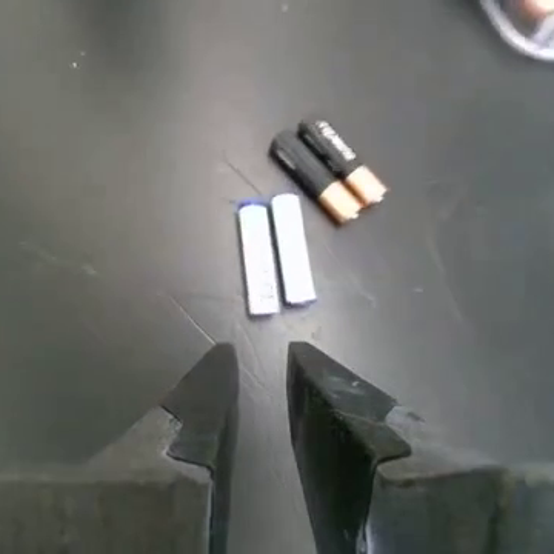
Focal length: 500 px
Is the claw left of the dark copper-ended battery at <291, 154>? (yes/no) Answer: yes
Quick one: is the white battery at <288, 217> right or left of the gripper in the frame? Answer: right
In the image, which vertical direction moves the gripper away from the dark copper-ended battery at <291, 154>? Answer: down
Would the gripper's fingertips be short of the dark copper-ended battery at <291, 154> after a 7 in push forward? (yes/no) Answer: no
